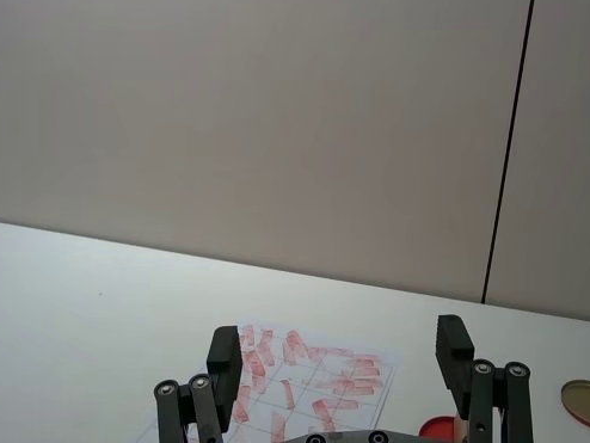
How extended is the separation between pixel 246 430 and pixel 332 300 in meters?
0.229

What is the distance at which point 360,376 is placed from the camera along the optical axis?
50.0 cm

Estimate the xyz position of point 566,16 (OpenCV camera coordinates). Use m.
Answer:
(0.309, -0.235, 0.506)

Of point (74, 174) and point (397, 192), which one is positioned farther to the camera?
point (74, 174)

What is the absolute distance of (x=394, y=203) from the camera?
632mm

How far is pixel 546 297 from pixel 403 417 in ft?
0.948

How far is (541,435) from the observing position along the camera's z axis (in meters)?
0.432

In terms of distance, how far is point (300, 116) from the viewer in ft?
2.094

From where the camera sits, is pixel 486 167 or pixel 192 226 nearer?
pixel 486 167

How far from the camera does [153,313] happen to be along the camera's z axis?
1.970 feet

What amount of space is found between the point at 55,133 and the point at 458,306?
2.220 ft

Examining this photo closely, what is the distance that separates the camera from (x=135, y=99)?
28.10 inches

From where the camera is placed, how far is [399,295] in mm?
643

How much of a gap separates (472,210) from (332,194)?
0.621 ft

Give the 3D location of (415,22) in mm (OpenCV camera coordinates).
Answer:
(147, -244, 559)

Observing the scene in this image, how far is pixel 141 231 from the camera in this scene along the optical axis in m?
0.780

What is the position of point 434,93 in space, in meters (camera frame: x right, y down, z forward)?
(0.175, -0.161, 0.575)

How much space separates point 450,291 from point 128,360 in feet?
1.370

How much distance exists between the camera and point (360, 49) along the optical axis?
589 mm

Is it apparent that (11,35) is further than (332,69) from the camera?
Yes

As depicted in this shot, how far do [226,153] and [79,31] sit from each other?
0.938 ft
